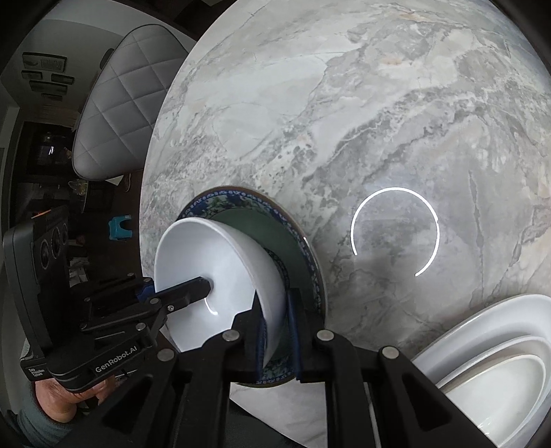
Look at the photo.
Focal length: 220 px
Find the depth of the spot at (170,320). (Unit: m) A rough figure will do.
around 0.15 m

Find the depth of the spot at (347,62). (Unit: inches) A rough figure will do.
around 6 in

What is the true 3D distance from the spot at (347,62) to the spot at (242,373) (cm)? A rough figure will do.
around 24 cm

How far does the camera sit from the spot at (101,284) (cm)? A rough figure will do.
around 14 cm

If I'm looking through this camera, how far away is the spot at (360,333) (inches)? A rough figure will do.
around 5 in

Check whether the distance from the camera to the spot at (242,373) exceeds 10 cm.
no

